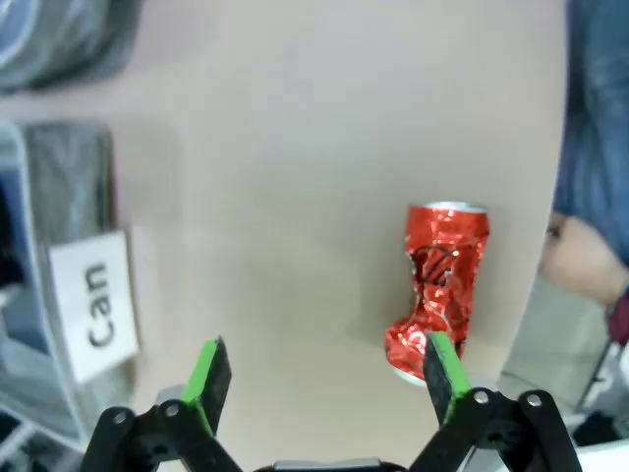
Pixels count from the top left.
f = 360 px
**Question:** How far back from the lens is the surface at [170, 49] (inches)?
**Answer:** approximately 8.9 in

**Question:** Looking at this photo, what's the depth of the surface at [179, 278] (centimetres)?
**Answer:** approximately 26.6 cm

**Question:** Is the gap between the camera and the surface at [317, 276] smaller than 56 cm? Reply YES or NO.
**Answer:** YES

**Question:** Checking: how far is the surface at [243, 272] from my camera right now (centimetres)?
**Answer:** approximately 26.0 cm

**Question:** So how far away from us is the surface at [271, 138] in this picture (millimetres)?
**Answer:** approximately 237 mm

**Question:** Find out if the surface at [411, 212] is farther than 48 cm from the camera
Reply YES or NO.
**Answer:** NO

